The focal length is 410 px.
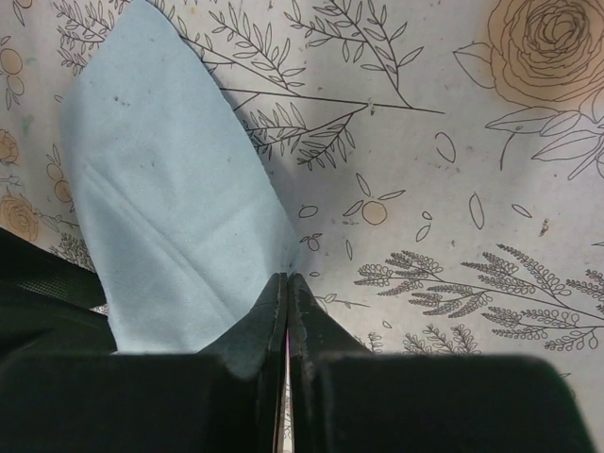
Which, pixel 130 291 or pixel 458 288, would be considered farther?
pixel 130 291

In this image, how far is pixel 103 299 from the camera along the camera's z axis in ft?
0.673

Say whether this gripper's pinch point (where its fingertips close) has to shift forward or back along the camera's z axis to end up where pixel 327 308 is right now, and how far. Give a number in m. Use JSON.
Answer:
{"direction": "forward", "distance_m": 0.025}

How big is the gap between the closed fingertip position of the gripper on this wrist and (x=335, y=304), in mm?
33

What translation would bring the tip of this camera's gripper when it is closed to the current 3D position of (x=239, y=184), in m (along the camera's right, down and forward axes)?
(-0.020, -0.037, 0.014)

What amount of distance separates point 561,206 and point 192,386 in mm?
137

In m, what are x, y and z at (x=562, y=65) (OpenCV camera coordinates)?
(0.075, -0.046, 0.118)

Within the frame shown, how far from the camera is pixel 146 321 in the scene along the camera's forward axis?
0.196 meters

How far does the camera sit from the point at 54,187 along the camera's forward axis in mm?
198

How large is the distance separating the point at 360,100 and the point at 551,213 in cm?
7.3

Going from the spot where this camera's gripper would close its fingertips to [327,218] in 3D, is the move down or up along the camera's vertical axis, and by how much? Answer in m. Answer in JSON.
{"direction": "up", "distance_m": 0.023}

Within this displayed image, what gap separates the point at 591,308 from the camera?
5.54 inches

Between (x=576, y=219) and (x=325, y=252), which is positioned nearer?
(x=576, y=219)

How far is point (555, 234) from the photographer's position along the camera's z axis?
0.445 feet

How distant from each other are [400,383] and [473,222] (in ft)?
0.401

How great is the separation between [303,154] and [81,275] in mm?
126

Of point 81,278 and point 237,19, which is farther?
point 81,278

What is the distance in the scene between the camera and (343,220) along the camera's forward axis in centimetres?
15.7

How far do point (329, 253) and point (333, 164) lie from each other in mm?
36

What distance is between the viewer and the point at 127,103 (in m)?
0.165

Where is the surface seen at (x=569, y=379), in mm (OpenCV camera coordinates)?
(100, 57, 153)

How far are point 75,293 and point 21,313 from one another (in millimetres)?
46

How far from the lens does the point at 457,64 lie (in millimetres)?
126

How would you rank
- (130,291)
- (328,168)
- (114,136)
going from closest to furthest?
(328,168) → (114,136) → (130,291)

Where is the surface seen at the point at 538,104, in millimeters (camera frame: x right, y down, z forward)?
(71, -37, 124)

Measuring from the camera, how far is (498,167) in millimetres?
134

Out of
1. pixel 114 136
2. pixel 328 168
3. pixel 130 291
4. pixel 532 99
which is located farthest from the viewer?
pixel 130 291
